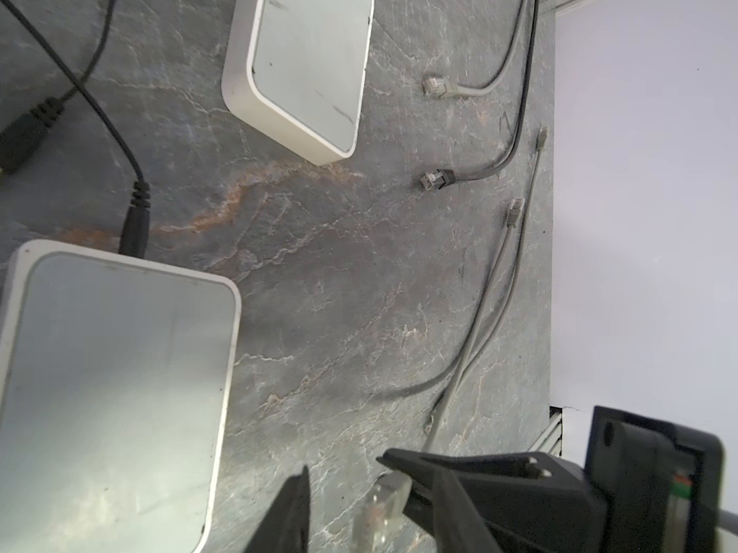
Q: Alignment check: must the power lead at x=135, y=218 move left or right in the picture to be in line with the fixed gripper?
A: right
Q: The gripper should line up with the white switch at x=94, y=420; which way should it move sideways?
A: left
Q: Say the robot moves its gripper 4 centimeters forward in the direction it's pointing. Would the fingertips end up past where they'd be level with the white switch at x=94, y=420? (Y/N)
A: Y
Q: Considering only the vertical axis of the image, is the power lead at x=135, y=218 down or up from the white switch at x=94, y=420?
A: up
